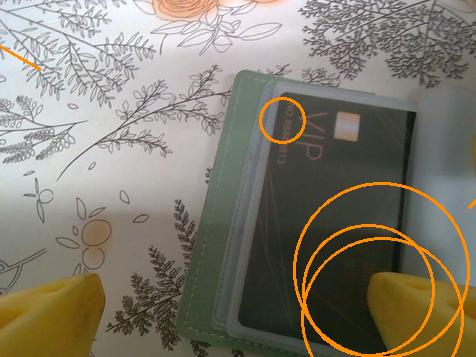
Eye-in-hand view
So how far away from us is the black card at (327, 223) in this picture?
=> 99 mm
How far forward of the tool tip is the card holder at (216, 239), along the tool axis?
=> 16 mm
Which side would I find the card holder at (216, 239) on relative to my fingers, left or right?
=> Left
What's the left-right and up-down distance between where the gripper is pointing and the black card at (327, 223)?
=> Right 28 mm and up 15 mm
